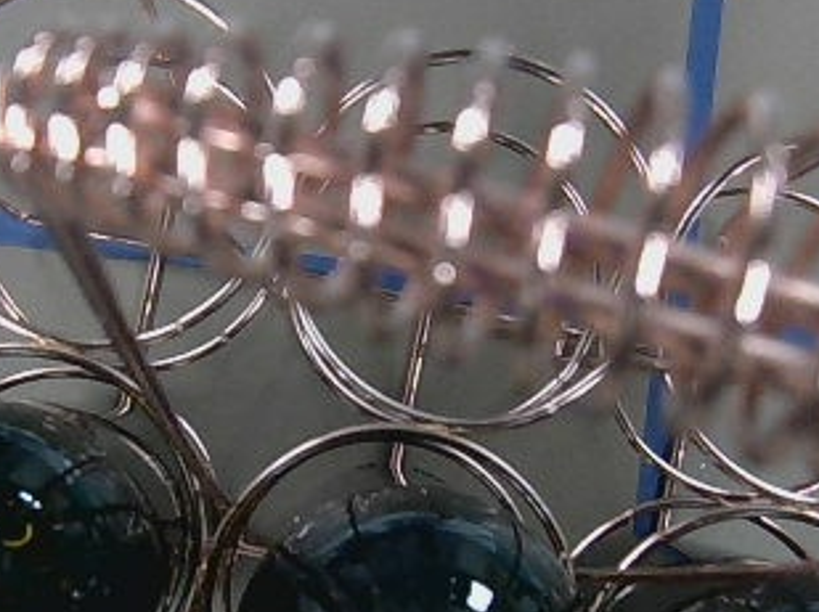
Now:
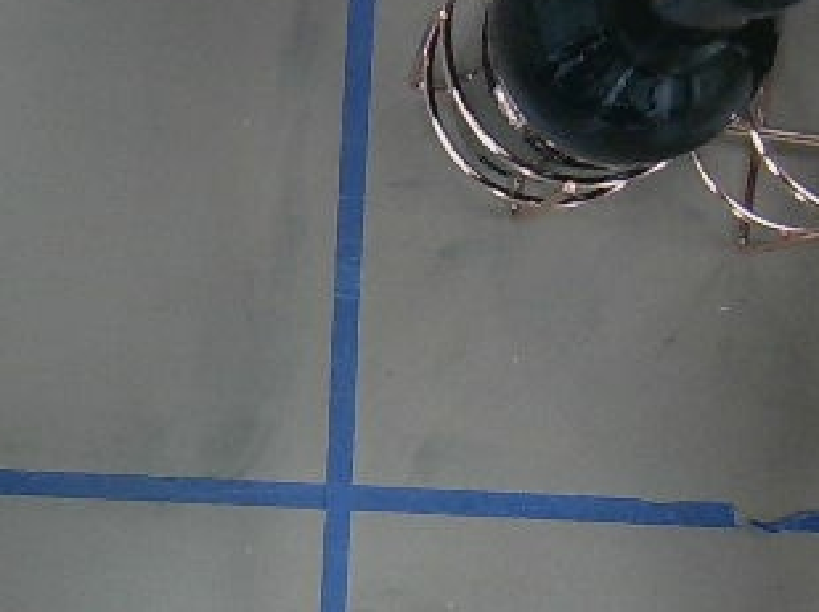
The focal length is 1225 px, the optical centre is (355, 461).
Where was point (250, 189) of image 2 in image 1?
out of view
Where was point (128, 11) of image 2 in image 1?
out of view
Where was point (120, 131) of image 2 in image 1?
out of view
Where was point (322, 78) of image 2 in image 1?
out of view
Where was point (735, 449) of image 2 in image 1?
out of view
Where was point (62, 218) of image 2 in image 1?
out of view
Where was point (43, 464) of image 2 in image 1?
out of view
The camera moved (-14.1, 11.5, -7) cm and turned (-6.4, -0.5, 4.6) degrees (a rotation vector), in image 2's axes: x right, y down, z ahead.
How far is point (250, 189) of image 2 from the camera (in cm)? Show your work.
Same point in image 1: out of view, so can't triangulate
Depth by eye ≈ 45.9 cm
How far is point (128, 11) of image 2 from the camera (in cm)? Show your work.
Same point in image 1: out of view, so can't triangulate
Depth by eye ≈ 45.1 cm
